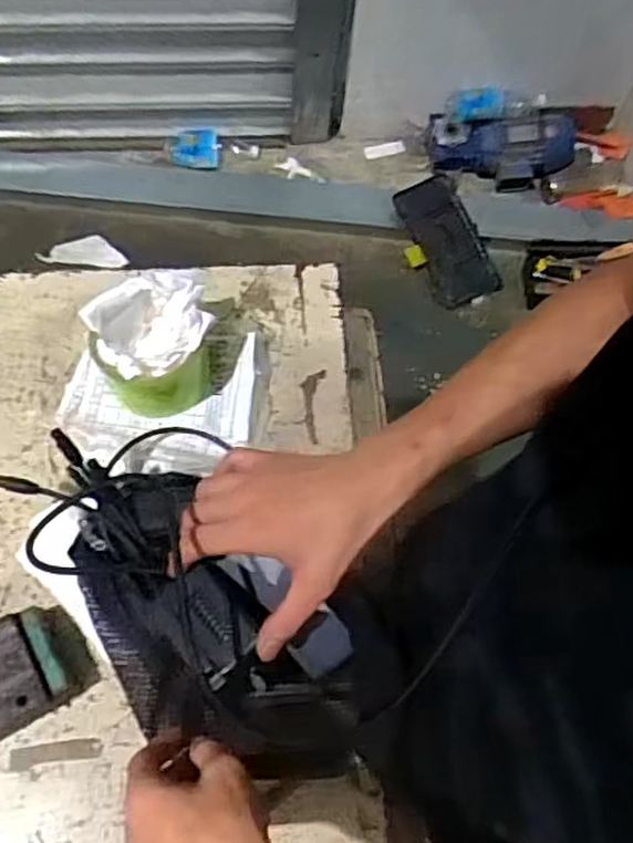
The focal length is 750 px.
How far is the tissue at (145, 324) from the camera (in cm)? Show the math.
Edge pixels: (90, 333), (202, 273)
True size ~ 10.1 cm
Apparent size = sqrt((202 - 90)**2 + (333 - 273)**2) = 127 px
Distance from the camera = focal length * true size / apparent size = 750 * 10.1 / 127 = 59.6 cm
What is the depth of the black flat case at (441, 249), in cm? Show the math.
Edge pixels: (418, 182), (474, 301)
True size ~ 30.3 cm
Apparent size = sqrt((474 - 418)**2 + (301 - 182)**2) = 132 px
Distance from the camera = focal length * true size / apparent size = 750 * 30.3 / 132 = 172.2 cm
